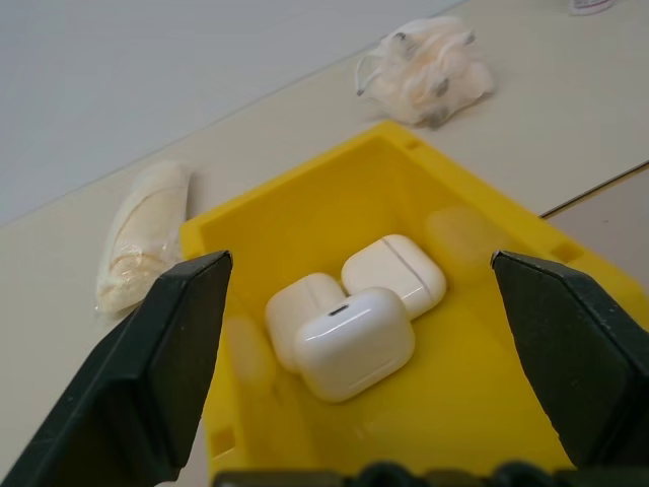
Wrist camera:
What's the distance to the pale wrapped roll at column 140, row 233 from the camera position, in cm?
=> 28.8
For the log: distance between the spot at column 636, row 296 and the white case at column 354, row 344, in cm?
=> 9.7
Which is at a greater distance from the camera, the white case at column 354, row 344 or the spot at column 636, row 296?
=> white case at column 354, row 344
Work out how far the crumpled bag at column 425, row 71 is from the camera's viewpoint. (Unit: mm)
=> 294
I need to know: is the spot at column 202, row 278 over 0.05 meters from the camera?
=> Yes.
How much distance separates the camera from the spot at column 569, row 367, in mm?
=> 72
